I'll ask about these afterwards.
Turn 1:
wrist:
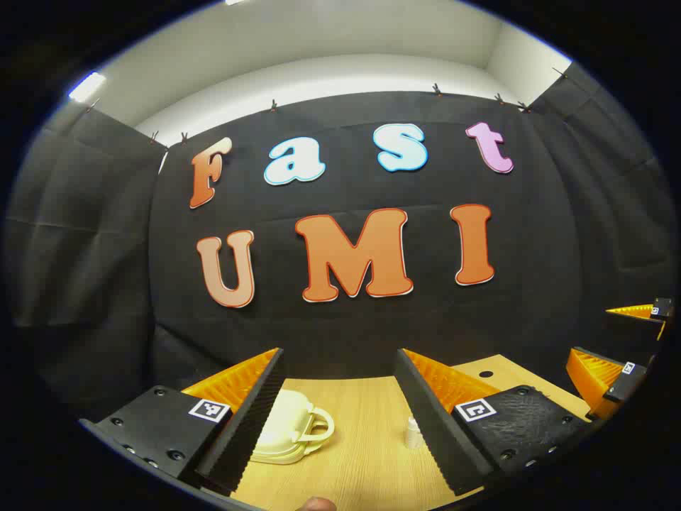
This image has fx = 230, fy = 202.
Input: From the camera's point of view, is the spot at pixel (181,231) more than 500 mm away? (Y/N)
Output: Y
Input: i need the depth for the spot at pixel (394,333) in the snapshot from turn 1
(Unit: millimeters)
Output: ~790 mm
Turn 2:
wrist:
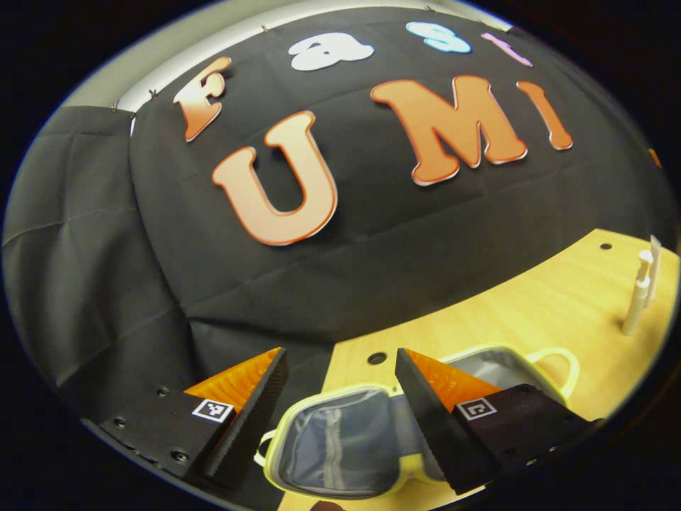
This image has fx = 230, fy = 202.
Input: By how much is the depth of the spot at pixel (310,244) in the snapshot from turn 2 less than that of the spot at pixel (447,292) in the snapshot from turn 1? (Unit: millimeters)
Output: 204 mm
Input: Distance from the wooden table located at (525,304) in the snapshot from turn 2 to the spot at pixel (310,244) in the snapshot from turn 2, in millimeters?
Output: ~641 mm
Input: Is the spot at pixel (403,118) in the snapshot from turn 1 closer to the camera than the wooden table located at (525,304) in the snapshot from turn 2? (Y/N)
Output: N
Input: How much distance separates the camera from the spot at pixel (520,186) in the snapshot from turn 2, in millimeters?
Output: ~502 mm
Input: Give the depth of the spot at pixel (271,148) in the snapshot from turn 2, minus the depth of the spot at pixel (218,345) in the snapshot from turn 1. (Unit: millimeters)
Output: -350 mm
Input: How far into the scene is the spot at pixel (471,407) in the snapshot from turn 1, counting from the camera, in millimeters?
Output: ~55 mm
